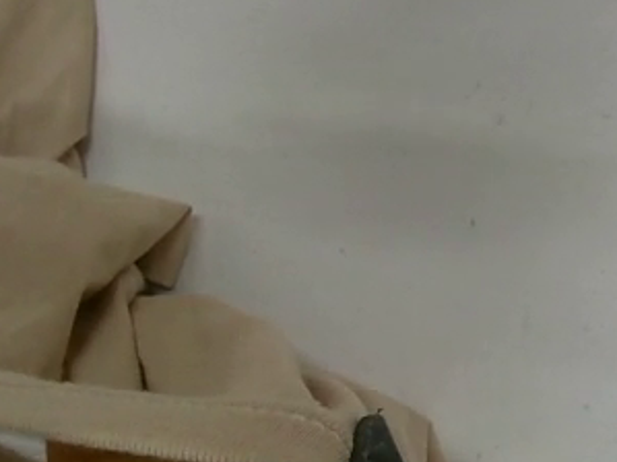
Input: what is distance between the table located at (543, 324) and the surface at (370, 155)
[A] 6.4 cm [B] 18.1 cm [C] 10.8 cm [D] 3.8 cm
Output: C
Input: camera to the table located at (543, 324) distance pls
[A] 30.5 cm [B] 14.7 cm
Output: A
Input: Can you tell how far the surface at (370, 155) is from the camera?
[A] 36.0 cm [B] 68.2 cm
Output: A
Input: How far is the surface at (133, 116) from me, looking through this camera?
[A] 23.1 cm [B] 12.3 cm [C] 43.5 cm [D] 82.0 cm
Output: C
